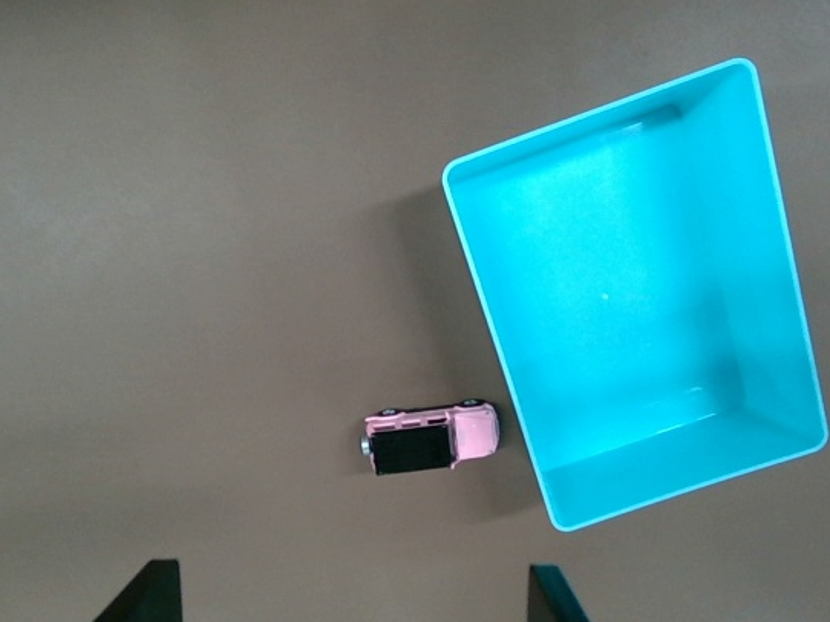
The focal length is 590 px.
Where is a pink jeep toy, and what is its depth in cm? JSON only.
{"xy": [423, 438], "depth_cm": 54.8}
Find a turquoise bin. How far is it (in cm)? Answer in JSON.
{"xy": [625, 235], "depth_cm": 55.0}
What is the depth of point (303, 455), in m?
0.597
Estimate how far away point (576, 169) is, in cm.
53.8
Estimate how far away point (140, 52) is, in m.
0.516
